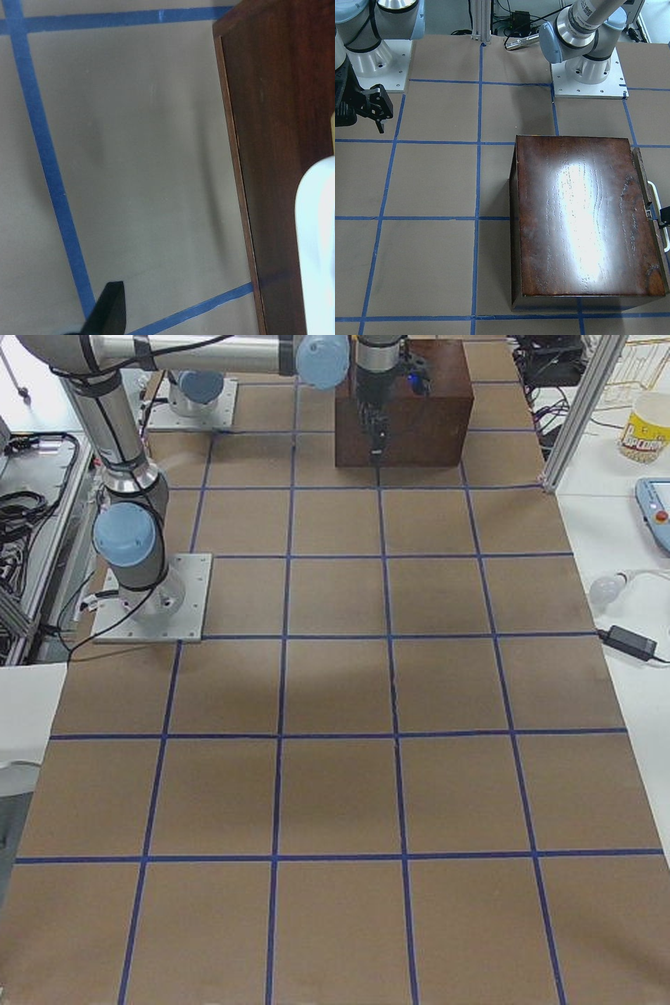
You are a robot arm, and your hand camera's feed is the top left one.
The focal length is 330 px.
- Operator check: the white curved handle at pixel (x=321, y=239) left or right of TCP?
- Right.
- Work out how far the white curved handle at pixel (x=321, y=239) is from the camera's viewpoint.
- 12.8 cm.
